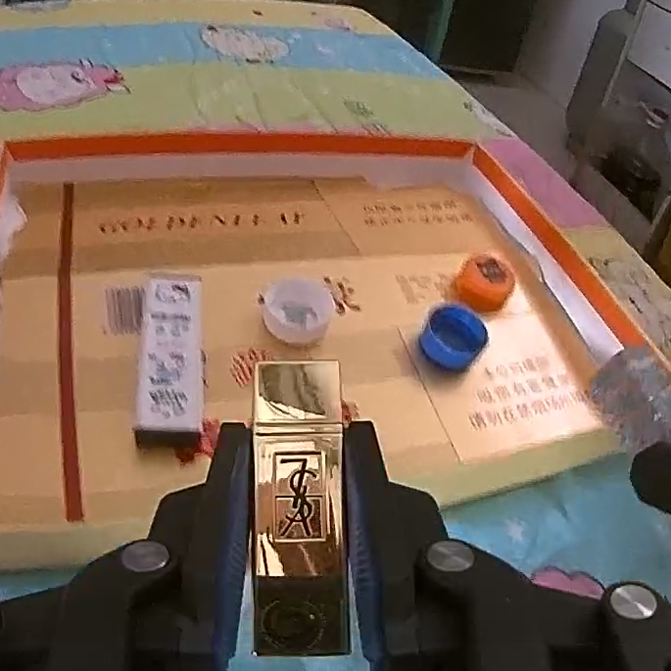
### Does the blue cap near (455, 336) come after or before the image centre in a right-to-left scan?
Before

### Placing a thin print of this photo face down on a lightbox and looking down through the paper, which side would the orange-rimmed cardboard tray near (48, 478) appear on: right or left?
Right

